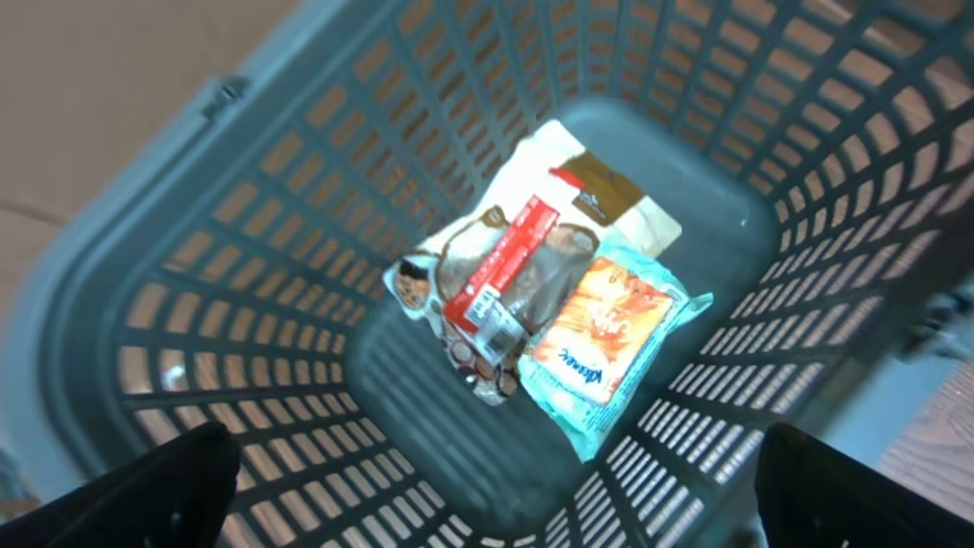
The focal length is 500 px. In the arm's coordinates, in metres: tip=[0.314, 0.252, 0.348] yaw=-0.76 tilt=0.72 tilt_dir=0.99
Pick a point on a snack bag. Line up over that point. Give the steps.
Snack bag: pixel (583, 366)
Where the gripper would land: (547, 414)
Offset right in the image ≈ 0.026 m
Offset up in the image ≈ 0.030 m
Image right, in the arm's axes = (cos(yaw), sin(yaw)) = (cos(-0.76), sin(-0.76)) = (0.725, -0.689)
Image up, in the arm's axes = (-sin(yaw), cos(yaw)) = (0.689, 0.725)
Move = offset right * image right + offset up * image up = 0.026 * (0.725, -0.689) + 0.030 * (0.689, 0.725) = (0.040, 0.004) m
Target = tip + move = (0.314, 0.252) + (0.040, 0.004) = (0.354, 0.256) m
Length of the move = sqrt(0.040^2 + 0.004^2) = 0.040 m
Lined up to begin with (within 0.02 m)? 0.040 >= 0.02, so no
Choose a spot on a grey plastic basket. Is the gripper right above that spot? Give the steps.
Grey plastic basket: pixel (779, 111)
Where the gripper would land: (547, 414)
Offset right in the image ≈ 0.164 m
Offset up in the image ≈ 0.200 m
Image right, in the arm's axes = (cos(yaw), sin(yaw)) = (cos(-0.76), sin(-0.76)) = (0.725, -0.689)
Image up, in the arm's axes = (-sin(yaw), cos(yaw)) = (0.689, 0.725)
Move = offset right * image right + offset up * image up = 0.164 * (0.725, -0.689) + 0.200 * (0.689, 0.725) = (0.257, 0.032) m
Target = tip + move = (0.314, 0.252) + (0.257, 0.032) = (0.571, 0.284) m
Length of the move = sqrt(0.257^2 + 0.032^2) = 0.259 m
Lined up (within 0.02 m)? 0.259 >= 0.02, so no
